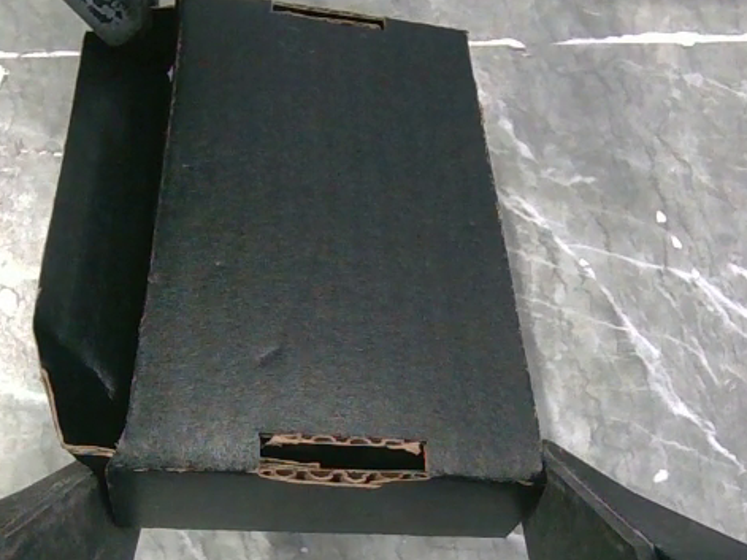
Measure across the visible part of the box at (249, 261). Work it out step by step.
True span ~ 9.2 cm
Edge pixels: (47, 256), (508, 268)
Span in pixels = sqrt((508 - 47)**2 + (268 - 256)**2) = 461 px
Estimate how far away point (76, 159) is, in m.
0.15
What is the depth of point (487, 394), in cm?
13.0
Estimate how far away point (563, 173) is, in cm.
24.8
